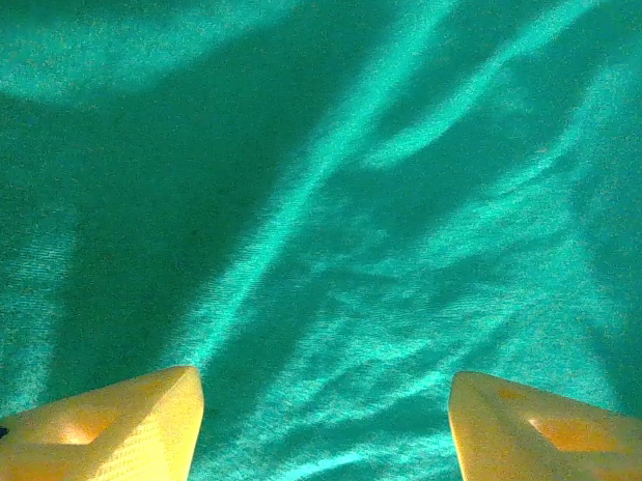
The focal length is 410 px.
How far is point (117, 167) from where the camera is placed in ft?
0.35

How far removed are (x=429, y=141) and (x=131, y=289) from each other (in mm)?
114

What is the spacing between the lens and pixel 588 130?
0.630 feet

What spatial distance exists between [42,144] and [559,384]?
0.25 m

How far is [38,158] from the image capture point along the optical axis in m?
0.10

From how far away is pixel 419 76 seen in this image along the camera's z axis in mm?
145

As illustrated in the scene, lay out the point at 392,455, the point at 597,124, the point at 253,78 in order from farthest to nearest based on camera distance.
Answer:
the point at 597,124, the point at 392,455, the point at 253,78

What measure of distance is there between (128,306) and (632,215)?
254 mm

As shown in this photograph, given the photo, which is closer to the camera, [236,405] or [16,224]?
[16,224]

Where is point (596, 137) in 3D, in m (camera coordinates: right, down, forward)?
(0.135, -0.050, 0.196)

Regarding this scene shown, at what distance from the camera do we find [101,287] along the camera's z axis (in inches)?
4.27

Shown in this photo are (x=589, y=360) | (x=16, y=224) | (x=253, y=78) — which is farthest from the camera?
(x=589, y=360)

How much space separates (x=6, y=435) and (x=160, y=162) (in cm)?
7.1

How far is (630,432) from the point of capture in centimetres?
6.3

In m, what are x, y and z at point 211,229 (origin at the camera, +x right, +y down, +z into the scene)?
(-0.033, -0.003, 0.119)

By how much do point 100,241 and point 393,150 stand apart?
0.10m

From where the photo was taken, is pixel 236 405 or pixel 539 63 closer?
pixel 236 405

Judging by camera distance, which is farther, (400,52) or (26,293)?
(400,52)

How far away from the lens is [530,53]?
0.17m

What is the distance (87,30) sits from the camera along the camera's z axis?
0.10 metres

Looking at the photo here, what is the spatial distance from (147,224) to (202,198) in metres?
0.02

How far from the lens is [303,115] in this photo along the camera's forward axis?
127mm

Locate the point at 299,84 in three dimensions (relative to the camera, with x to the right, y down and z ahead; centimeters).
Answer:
(-0.7, -4.8, 12.5)
